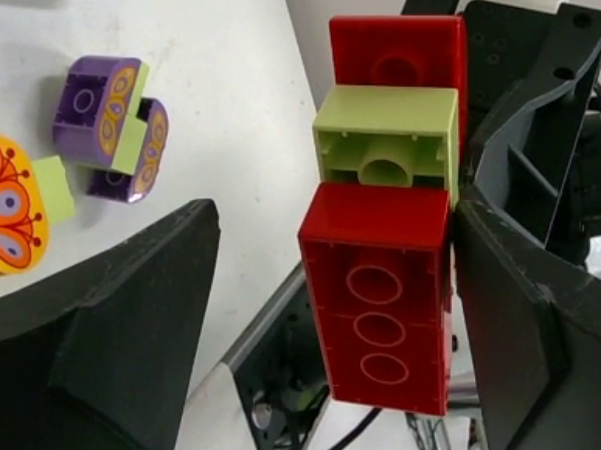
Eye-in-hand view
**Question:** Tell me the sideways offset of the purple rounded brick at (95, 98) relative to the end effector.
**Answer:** Probably 0.139 meters left.

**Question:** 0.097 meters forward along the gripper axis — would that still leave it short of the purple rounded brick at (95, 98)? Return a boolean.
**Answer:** true

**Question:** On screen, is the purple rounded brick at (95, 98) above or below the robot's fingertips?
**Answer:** In the image, the purple rounded brick at (95, 98) is above the robot's fingertips.

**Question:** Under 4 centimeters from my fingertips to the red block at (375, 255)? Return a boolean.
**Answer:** true

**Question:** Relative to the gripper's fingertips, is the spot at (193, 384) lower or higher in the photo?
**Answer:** In the photo, the spot at (193, 384) appears lower than the gripper's fingertips.

